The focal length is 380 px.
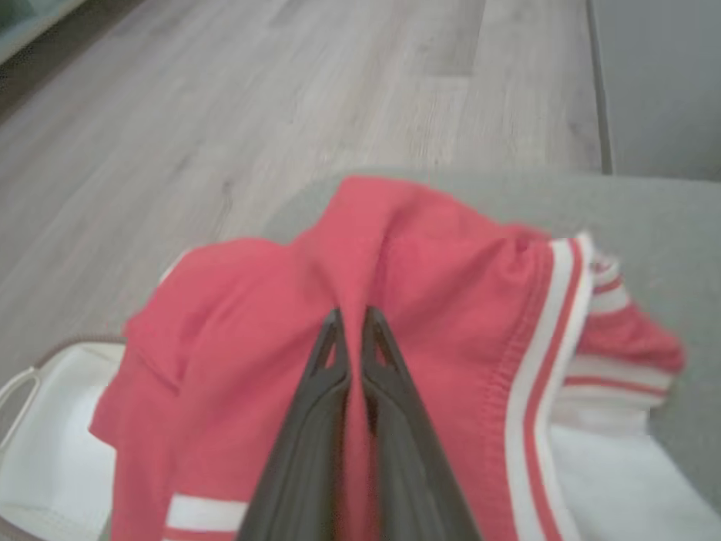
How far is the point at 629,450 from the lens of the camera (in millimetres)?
144

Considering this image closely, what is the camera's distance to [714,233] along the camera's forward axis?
0.663ft

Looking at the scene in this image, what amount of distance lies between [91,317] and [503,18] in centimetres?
137.0

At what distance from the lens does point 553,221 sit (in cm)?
22.4

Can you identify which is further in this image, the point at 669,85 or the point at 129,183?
the point at 129,183

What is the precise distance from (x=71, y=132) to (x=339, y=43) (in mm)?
908

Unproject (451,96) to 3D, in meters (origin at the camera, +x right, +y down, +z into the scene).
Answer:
(0.226, -0.436, 0.958)

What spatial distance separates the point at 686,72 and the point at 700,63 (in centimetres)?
2.2

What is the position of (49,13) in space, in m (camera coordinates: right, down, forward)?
(-1.163, -0.966, 1.351)

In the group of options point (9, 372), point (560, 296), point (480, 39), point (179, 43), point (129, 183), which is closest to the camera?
point (560, 296)

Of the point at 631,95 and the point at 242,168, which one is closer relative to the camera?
the point at 631,95

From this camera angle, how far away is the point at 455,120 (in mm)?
904

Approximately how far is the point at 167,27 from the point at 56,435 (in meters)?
1.653

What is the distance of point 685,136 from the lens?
0.418 meters

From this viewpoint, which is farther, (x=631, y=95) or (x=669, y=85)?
(x=631, y=95)

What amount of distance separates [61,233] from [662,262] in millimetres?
1160

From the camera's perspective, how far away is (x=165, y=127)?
43.17 inches

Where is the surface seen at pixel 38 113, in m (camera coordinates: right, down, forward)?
(-1.152, -0.564, 1.301)

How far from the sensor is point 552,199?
239mm

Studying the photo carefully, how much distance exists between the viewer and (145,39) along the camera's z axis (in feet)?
4.914

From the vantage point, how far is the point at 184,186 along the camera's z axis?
3.054 ft

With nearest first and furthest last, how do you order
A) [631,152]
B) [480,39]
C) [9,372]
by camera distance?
[631,152], [9,372], [480,39]

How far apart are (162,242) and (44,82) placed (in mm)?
1221
